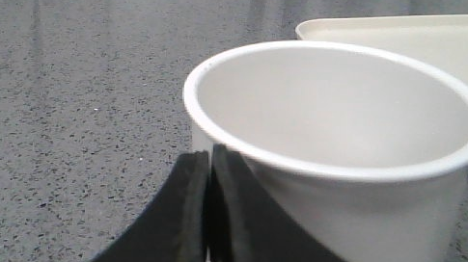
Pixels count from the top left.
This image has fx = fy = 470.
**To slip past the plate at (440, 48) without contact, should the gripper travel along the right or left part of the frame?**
left

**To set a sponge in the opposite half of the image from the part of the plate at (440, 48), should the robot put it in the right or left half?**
left

